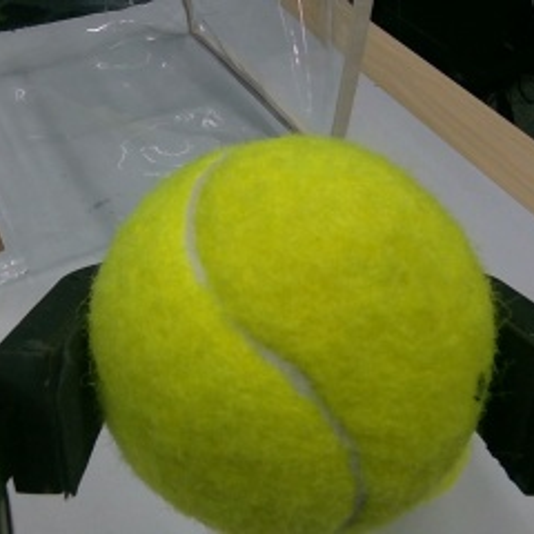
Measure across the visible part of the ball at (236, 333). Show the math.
Actual size ~ 5.9 cm
Endpoints: (90, 333), (495, 333)
Size in the image = 495 - 90 = 405 px
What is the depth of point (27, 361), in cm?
6.7
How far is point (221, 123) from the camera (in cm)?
36.1
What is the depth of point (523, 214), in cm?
32.0
